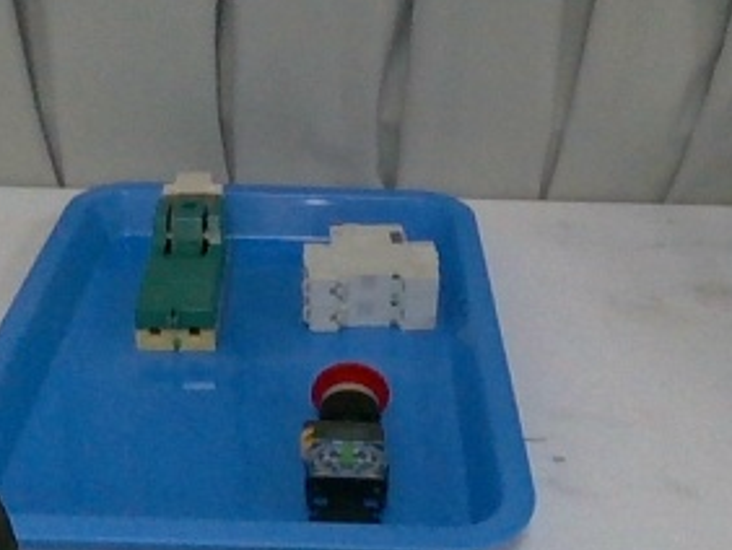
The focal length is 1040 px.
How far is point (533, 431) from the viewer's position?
1.713ft

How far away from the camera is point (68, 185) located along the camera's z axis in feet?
2.38

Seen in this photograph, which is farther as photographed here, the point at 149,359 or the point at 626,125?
the point at 626,125

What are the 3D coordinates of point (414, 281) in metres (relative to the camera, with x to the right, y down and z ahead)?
(0.026, 0.004, 0.578)

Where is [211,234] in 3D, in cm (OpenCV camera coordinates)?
(-9.1, -2.4, 60.5)

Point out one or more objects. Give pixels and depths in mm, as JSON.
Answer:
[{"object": "button", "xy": [346, 437], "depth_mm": 459}, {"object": "blue tray", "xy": [73, 408], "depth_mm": 519}]

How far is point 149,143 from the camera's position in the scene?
0.71 metres

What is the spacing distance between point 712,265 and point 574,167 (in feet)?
0.38

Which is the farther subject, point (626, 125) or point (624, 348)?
point (626, 125)

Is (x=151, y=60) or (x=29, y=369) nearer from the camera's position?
(x=29, y=369)

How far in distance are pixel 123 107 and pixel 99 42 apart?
0.05 meters

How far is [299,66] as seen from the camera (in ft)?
2.22

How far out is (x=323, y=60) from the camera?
26.53 inches

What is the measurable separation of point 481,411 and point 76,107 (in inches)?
14.27

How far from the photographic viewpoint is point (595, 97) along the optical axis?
0.69 m

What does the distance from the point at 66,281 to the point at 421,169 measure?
0.26m

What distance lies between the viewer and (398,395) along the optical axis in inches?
21.22

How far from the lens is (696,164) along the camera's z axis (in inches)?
28.59
